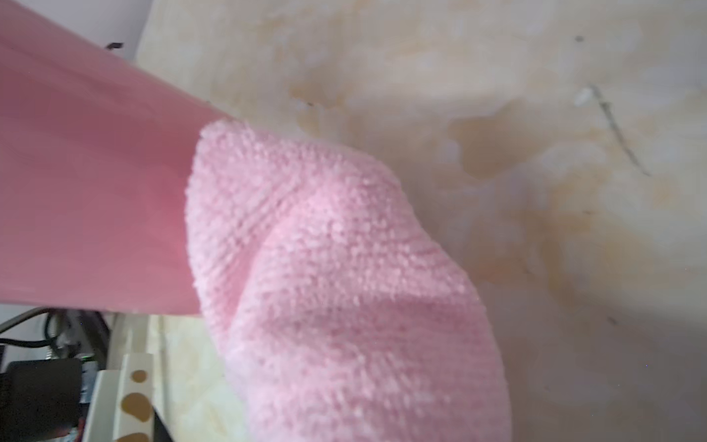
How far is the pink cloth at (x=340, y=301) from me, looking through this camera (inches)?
2.1 in.

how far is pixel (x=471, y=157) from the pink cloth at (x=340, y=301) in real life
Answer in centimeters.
11.0 cm.

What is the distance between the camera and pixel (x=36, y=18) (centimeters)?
6.9 cm.

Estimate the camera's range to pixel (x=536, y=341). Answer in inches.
4.5 in.

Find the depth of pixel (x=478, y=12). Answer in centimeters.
15.8 cm.

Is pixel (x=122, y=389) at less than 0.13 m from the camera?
No.

